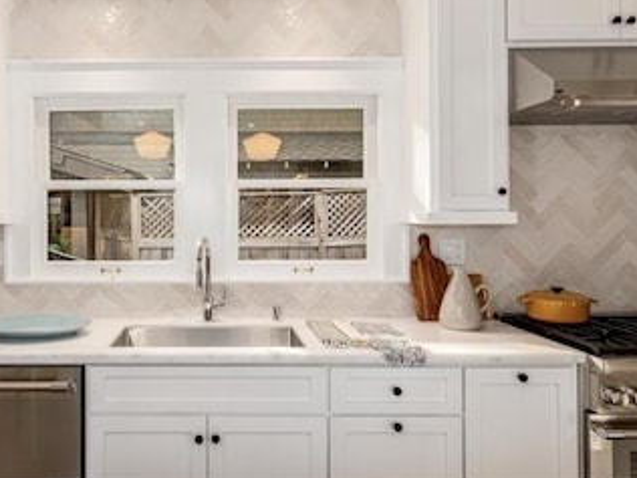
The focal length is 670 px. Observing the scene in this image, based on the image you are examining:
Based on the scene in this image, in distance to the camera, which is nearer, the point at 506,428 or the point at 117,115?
the point at 506,428

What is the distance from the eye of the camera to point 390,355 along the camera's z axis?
2.45 meters

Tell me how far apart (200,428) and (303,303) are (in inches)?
37.1

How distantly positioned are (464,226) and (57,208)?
6.29ft

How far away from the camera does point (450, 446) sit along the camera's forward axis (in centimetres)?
251

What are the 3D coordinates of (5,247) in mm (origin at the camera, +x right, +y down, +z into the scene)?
(-1464, 41, 2946)

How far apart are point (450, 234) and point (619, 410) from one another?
1021 mm

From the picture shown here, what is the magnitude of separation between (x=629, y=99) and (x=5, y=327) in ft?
8.07

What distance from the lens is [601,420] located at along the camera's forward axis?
2.50m

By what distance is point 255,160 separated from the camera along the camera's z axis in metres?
3.20

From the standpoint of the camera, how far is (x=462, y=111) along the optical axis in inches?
111

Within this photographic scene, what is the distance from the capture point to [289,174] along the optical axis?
3230 millimetres

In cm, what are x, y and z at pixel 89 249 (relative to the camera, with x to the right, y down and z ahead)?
(-111, 5, 311)

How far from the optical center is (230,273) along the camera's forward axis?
10.4ft

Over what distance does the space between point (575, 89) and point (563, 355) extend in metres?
0.94

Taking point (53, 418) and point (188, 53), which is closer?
point (53, 418)

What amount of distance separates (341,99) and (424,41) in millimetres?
510

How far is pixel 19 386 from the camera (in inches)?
89.2

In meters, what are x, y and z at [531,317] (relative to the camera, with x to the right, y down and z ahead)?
(0.88, 0.33, 3.06)

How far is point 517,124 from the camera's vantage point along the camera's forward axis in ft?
10.0
